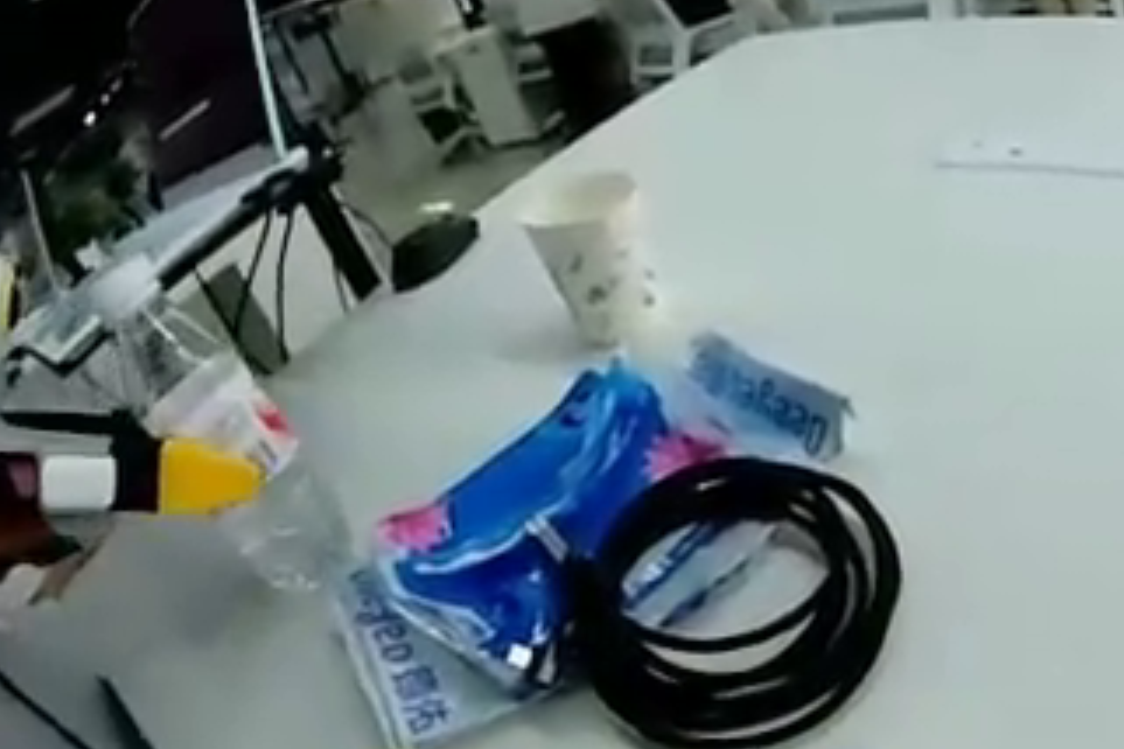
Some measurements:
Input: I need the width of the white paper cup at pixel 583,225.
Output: 5.2 cm
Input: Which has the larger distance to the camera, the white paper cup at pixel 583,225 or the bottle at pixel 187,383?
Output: The white paper cup
